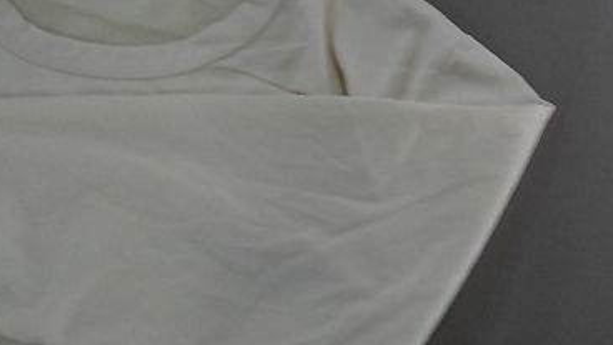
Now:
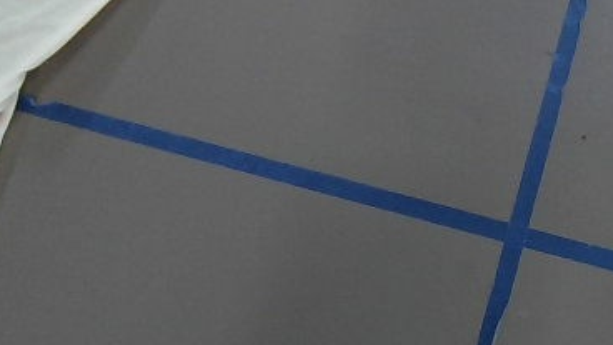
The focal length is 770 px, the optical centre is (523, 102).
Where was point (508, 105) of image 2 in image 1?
out of view
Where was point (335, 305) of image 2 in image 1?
out of view
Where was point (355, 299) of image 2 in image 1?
out of view
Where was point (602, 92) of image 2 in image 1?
out of view
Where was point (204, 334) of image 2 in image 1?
out of view
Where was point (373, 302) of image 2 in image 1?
out of view
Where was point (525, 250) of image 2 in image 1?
out of view
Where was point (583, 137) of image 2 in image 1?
out of view
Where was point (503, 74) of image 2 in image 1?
out of view
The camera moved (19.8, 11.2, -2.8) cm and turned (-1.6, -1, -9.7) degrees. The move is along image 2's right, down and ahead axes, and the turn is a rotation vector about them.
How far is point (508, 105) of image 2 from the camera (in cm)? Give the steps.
In image 1: out of view, so can't triangulate
Estimated depth ≈ 40.3 cm
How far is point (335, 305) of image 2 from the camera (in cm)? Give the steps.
In image 1: out of view, so can't triangulate
Estimated depth ≈ 38.5 cm
